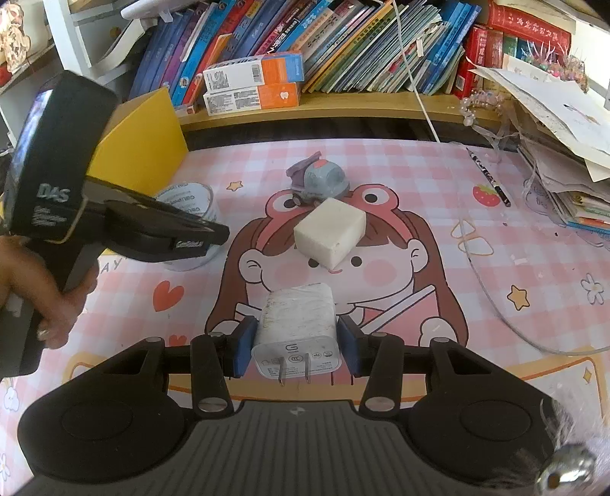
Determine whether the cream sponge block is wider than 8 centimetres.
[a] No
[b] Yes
a
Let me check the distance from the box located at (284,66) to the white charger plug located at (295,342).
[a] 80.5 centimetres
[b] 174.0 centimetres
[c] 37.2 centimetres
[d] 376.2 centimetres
c
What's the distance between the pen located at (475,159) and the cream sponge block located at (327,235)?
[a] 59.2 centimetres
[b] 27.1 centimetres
b
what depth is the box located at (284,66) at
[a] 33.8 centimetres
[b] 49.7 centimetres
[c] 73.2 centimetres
a
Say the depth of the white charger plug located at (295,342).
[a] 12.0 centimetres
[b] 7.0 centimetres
a
